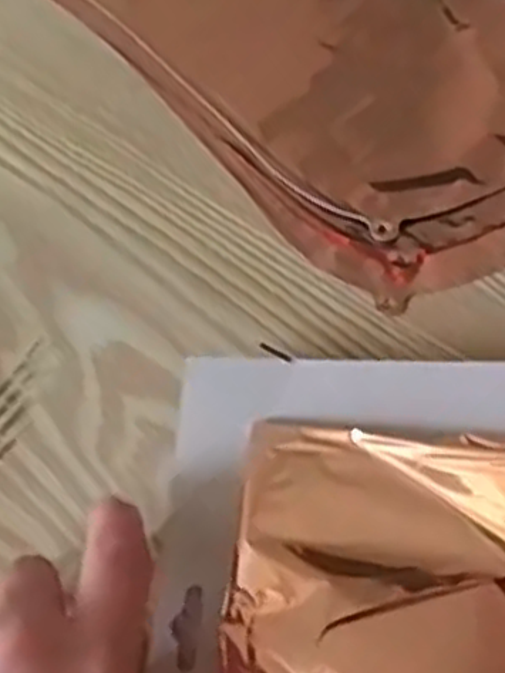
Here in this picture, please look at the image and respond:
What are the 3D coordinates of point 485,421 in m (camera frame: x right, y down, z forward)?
(0.081, 0.030, 0.331)

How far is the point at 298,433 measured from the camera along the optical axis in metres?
0.336

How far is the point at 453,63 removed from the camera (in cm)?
46.7

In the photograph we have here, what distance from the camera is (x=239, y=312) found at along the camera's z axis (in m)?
0.396

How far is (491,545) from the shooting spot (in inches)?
12.09

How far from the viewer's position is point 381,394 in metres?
0.338

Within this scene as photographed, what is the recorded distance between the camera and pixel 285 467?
0.329 meters

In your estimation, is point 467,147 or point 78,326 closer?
point 78,326

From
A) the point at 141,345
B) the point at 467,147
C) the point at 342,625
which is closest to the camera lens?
the point at 342,625

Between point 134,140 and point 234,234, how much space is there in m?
0.070

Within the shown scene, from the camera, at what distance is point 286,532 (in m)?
0.316

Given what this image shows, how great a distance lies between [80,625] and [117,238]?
7.83 inches

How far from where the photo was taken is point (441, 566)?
1.009 feet

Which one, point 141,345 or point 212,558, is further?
point 141,345

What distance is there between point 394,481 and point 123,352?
0.126 m

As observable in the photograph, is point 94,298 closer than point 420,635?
No

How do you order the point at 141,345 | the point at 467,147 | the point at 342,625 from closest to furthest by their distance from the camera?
the point at 342,625, the point at 141,345, the point at 467,147

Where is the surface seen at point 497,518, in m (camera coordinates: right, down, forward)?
(0.080, 0.059, 0.309)

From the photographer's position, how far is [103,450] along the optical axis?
36.6 cm

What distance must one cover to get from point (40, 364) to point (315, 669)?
16.4cm

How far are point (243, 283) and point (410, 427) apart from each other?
0.106 m

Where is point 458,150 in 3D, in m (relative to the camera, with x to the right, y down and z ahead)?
(0.093, -0.084, 0.433)
